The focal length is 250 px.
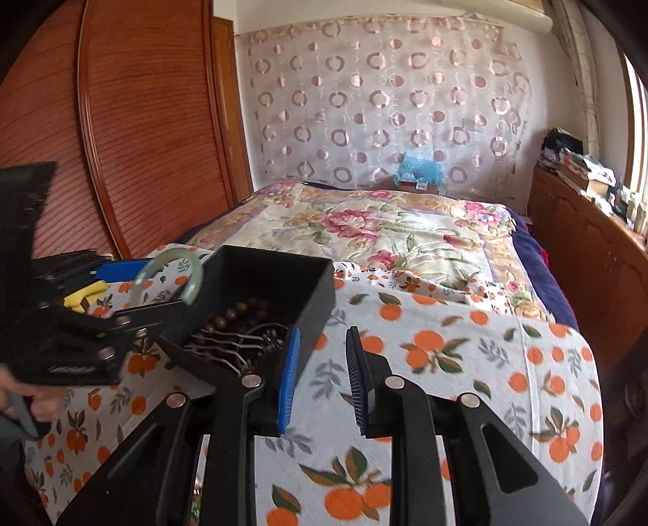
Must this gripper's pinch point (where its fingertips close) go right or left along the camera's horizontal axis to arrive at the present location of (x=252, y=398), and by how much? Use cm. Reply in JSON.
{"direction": "left", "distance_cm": 2.4}

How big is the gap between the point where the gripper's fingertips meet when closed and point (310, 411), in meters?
0.08

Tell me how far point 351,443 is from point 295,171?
2206mm

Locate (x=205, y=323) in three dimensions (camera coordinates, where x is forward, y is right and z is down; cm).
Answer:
(23.4, -12.1, 5.2)

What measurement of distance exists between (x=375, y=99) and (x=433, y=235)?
51.04 inches

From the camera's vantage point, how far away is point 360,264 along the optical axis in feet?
2.57

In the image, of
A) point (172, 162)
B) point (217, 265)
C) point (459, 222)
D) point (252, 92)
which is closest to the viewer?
point (217, 265)

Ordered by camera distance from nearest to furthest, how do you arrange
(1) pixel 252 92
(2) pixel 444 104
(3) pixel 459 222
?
(3) pixel 459 222, (2) pixel 444 104, (1) pixel 252 92

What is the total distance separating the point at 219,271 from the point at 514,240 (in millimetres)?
1134

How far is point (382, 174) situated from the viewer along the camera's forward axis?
1.87 metres

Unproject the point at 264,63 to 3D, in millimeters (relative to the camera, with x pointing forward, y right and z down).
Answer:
(1520, -498, -1784)

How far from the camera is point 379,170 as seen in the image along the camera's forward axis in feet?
6.09

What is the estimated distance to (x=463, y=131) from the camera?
1.42 m

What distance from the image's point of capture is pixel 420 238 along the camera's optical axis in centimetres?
90.2

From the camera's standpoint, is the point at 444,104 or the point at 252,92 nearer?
the point at 444,104

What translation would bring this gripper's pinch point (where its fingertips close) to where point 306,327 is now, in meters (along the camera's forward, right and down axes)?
(0.052, -0.013, 0.004)

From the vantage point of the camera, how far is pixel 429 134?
1.56m

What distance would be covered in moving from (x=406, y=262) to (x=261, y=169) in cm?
188.4

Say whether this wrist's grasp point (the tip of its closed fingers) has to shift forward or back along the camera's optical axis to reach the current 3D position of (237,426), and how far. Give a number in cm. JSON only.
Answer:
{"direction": "back", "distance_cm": 7.3}

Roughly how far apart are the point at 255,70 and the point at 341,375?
7.795 ft

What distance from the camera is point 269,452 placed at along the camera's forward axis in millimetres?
140

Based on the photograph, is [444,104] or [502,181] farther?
[502,181]

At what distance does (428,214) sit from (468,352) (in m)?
1.01

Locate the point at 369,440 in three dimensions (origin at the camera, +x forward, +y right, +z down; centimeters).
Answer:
(14.4, 3.3, 11.7)

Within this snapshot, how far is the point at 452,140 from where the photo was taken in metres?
1.50

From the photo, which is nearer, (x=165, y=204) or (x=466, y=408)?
(x=466, y=408)

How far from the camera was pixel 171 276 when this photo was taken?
323 mm
